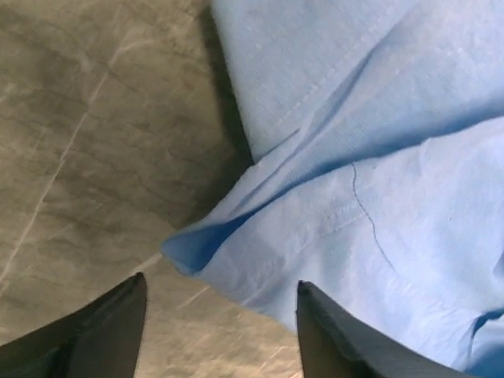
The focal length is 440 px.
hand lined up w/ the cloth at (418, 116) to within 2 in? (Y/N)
N
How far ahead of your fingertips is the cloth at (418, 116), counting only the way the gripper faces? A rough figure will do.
Approximately 0.06 m.
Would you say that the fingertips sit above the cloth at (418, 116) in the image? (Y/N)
N.
